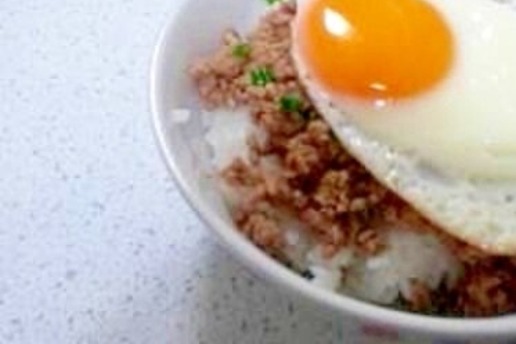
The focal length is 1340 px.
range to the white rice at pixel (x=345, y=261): 13 inches
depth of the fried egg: 13 inches
